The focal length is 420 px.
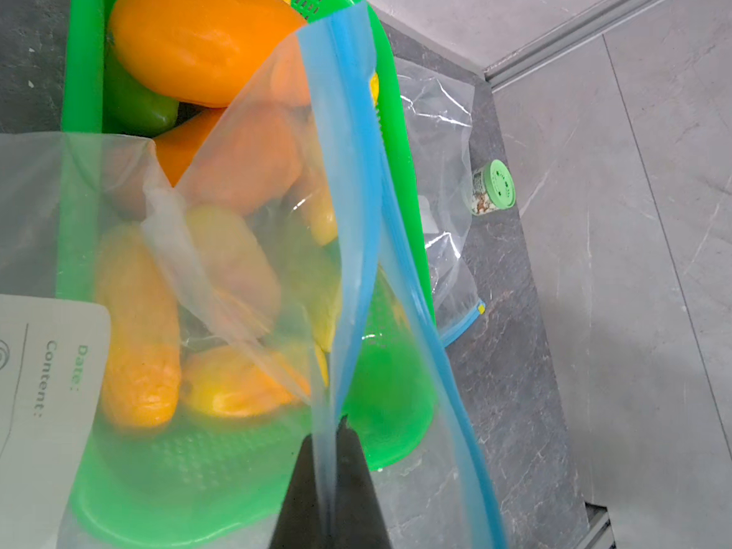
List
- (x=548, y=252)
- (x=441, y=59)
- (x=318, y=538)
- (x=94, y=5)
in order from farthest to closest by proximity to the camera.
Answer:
(x=548, y=252) > (x=441, y=59) > (x=94, y=5) > (x=318, y=538)

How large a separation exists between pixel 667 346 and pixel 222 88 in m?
0.743

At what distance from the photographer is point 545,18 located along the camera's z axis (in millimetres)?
705

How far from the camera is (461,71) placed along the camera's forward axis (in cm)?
76.0

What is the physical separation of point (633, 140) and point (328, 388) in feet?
2.605

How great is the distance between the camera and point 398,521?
42.2cm

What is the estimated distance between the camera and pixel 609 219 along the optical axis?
29.25 inches

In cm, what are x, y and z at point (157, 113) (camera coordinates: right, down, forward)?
(-14.4, -10.4, 26.5)

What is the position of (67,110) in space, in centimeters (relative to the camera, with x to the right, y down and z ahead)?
(-14.6, -7.5, 18.4)

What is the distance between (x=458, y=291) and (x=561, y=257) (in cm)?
33.2

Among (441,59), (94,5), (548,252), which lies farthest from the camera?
(548,252)

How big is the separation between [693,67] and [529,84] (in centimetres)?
24.9

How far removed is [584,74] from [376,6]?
0.407m

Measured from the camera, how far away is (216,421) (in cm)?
23.2

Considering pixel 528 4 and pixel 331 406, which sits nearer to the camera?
pixel 331 406

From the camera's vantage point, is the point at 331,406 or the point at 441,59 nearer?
the point at 331,406

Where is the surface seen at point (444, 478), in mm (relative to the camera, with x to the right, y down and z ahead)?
(81, 201, 484)

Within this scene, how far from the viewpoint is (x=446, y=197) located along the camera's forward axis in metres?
0.544

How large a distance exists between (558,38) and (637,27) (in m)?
0.117

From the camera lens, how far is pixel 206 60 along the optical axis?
0.757 ft

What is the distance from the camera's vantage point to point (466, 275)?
593 mm

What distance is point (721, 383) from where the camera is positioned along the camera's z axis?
2.169 feet

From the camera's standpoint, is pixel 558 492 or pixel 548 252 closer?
pixel 558 492
